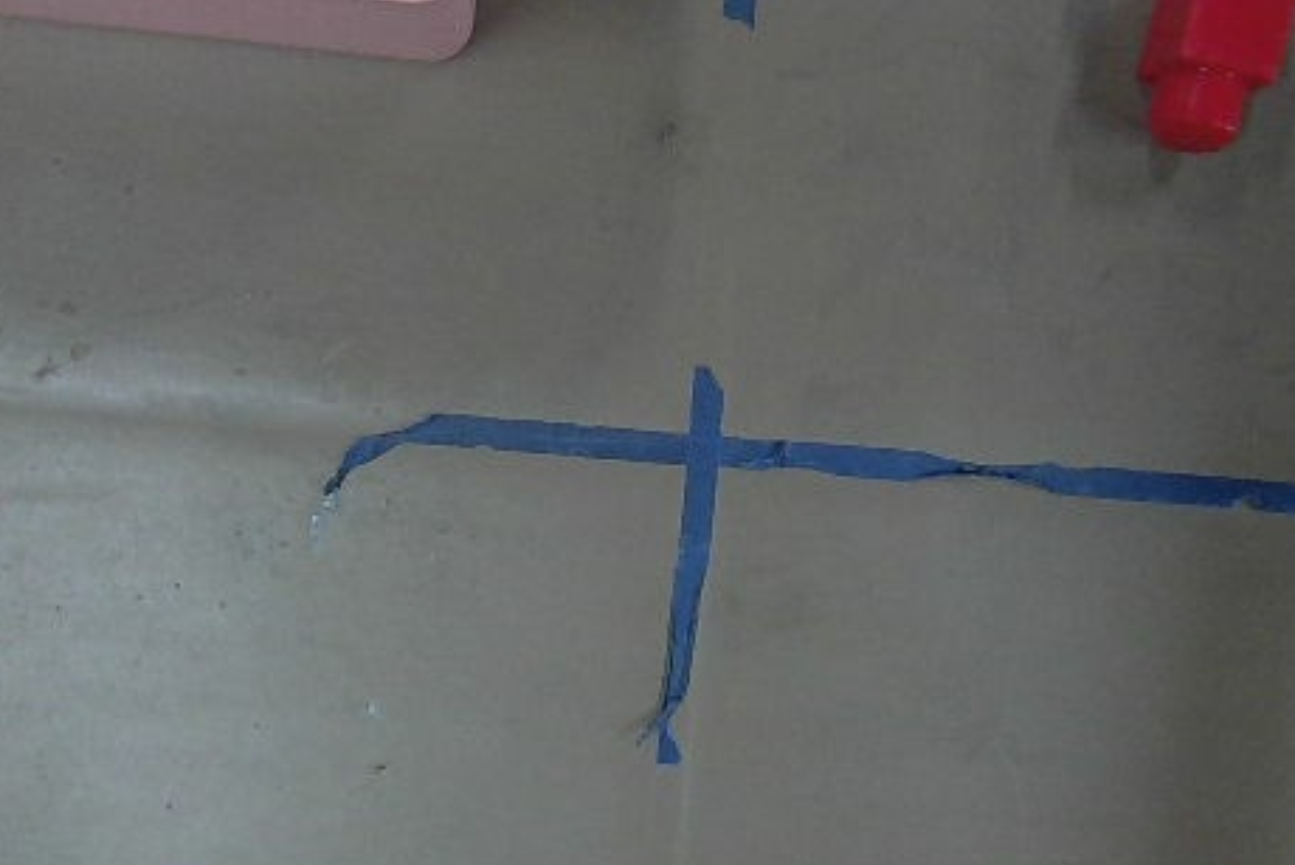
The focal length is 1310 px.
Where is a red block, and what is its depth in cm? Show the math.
Position in the image: (1220, 26)
Opposite edges: (1149, 29), (1282, 65)
Size in pixels = √((1282 - 1149)² + (65 - 29)²) = 138 px
Real size ≈ 4.0 cm
Depth = focal length × real size / size in pixels = 1310 × 4.0 / 138 = 38.0 cm
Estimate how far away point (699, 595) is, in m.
0.421
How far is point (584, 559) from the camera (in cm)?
41.9
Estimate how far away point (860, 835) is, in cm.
42.8
